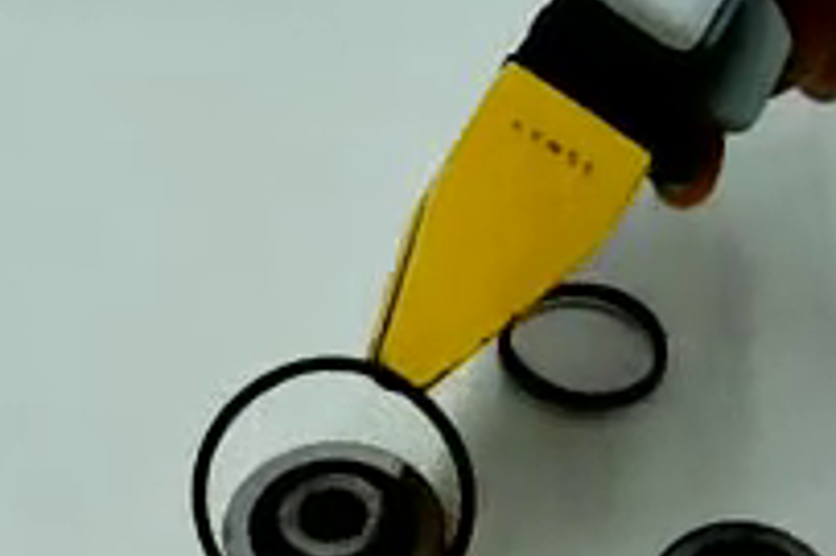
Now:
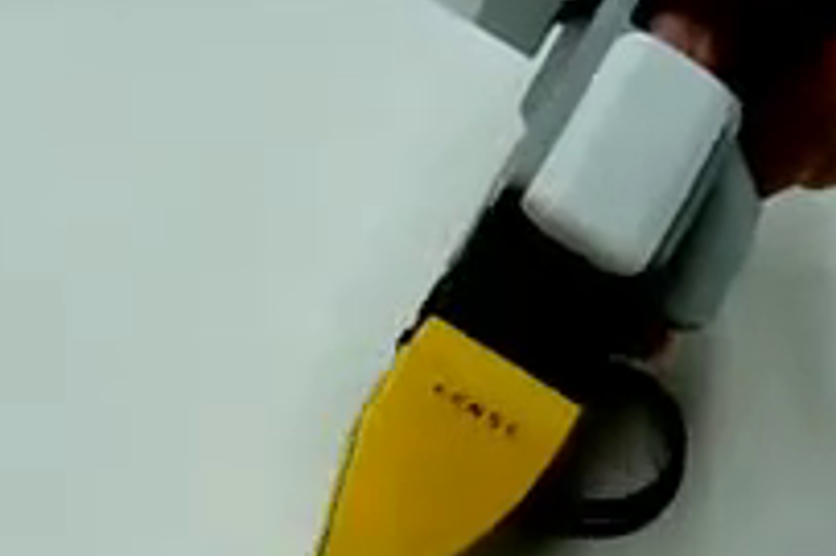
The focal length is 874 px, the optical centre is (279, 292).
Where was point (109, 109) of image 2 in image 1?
[173, 87]
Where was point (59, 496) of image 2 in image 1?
[132, 383]
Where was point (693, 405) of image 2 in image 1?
[677, 321]
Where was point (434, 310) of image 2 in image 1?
moved
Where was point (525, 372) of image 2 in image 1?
moved
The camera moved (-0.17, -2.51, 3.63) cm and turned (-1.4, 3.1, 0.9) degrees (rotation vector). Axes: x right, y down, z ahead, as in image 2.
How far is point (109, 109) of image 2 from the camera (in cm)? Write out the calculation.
Match in image 1: (173, 87)
Lens distortion: small
Without the rotation = (173, 87) rotated by (1.4, -3.1, -0.9) degrees = (120, 65)
Disparity in y = 65 - 109 = -44 px
Pixels from centre = 65 - 292 = -227 px
Depth = (focal length * move down - pixels from centre * move ahead) / disparity = (874 * (-2.51) - (-227) * 3.63) / (-44) = (-2193.74 - (-824.01)) / (-44) = -1369.73 / (-44) = 31.1 cm
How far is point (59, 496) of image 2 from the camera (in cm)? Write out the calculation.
Match in image 1: (132, 383)
Lens distortion: too large to triangulate
Depth by eye: about 17.9 cm
